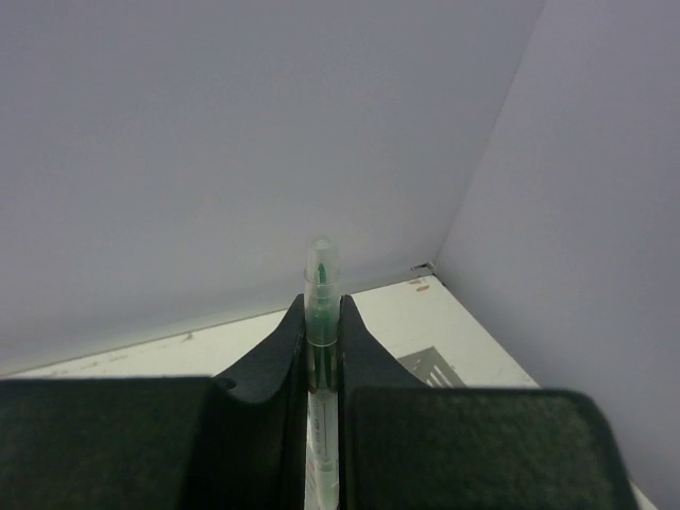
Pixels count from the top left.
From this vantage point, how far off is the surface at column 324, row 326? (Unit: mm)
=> The camera is 125 millimetres from the surface at column 324, row 326.
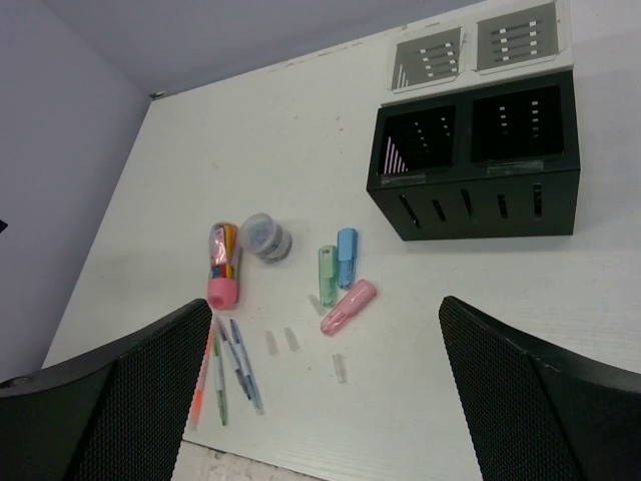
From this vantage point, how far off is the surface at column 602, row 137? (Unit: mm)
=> The camera is 444 millimetres from the surface at column 602, row 137.
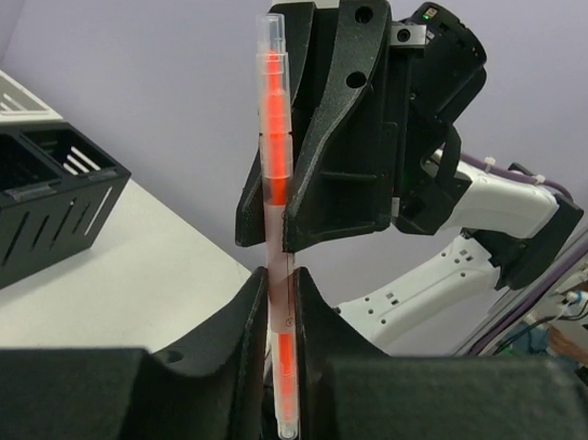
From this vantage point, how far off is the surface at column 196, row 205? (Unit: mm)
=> The camera is 814 millimetres from the surface at column 196, row 205.
